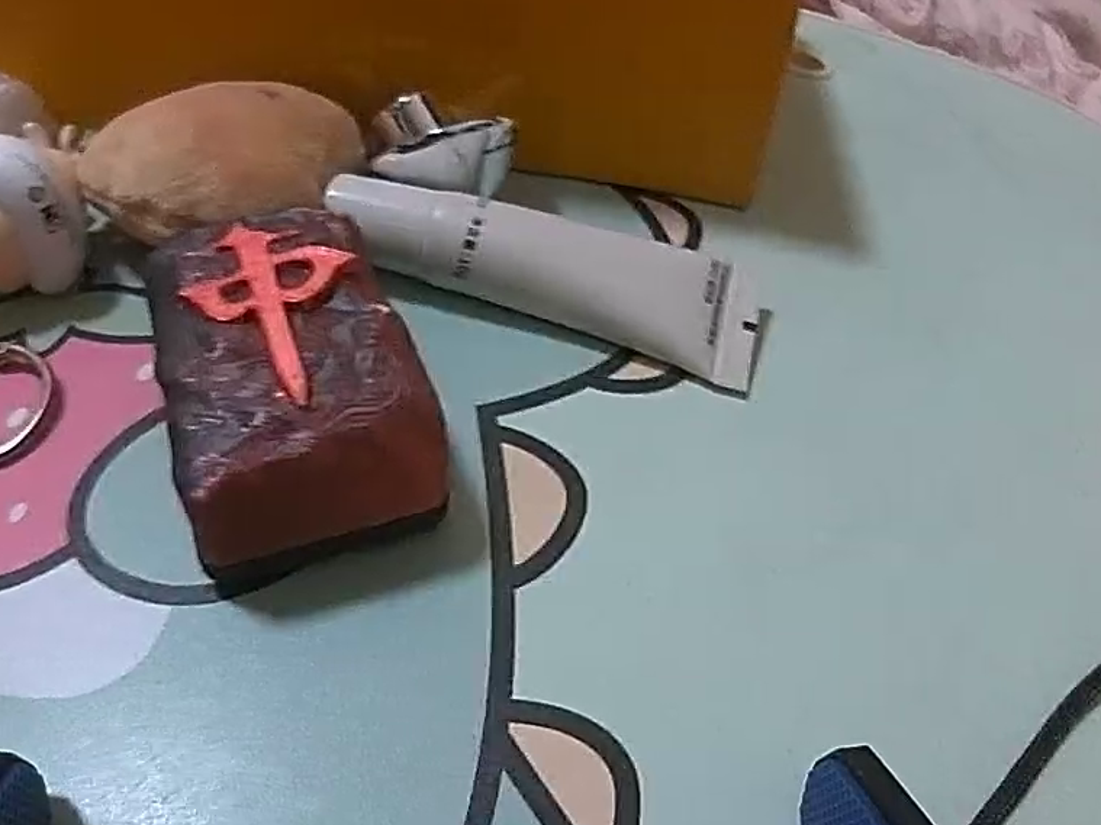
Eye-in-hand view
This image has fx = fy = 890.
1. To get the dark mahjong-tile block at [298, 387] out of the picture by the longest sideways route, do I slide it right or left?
right
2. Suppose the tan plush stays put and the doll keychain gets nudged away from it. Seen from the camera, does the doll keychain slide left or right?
left
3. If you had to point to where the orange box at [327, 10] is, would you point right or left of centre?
left
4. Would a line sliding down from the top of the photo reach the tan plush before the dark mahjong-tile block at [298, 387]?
yes
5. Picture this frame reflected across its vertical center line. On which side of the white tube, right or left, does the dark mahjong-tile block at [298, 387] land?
right
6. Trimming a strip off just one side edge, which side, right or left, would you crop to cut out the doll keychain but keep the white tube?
left
